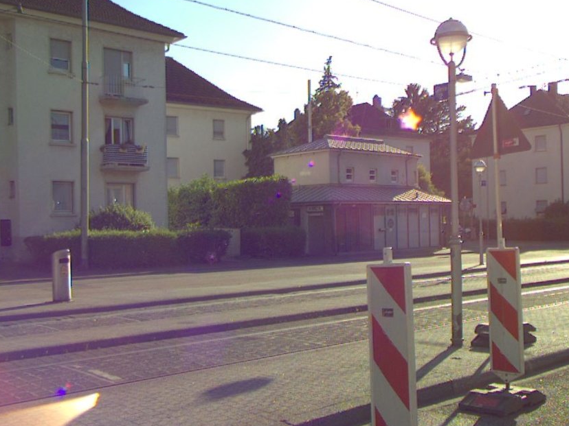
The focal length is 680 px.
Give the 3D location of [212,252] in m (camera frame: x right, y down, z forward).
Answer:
(-2.98, 1.58, 27.91)

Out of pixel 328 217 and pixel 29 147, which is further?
pixel 328 217

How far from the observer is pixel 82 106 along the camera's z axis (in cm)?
2393

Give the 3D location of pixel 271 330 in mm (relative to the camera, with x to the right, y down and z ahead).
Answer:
(-198, 1651, 9925)

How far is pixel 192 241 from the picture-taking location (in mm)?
27032

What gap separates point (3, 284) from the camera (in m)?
19.5

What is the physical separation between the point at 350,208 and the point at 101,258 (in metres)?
15.0

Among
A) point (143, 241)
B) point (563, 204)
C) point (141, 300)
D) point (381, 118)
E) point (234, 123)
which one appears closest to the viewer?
point (141, 300)

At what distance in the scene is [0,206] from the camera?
26701mm

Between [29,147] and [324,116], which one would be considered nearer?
[29,147]

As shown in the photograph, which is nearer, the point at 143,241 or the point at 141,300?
the point at 141,300

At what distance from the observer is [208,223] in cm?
2873

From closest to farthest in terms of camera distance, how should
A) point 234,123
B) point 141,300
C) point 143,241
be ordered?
point 141,300 < point 143,241 < point 234,123

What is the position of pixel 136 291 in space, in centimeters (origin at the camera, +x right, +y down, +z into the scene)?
(-344, 177, 1561)

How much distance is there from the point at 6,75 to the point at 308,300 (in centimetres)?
1942

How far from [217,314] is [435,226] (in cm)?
2987

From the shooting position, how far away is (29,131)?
1063 inches

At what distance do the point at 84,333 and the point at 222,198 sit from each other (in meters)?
25.0

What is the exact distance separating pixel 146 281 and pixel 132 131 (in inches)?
510

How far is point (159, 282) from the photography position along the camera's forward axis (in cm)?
1859

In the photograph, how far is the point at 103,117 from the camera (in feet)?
96.6

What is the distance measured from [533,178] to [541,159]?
1.83 m

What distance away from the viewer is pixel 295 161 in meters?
38.1
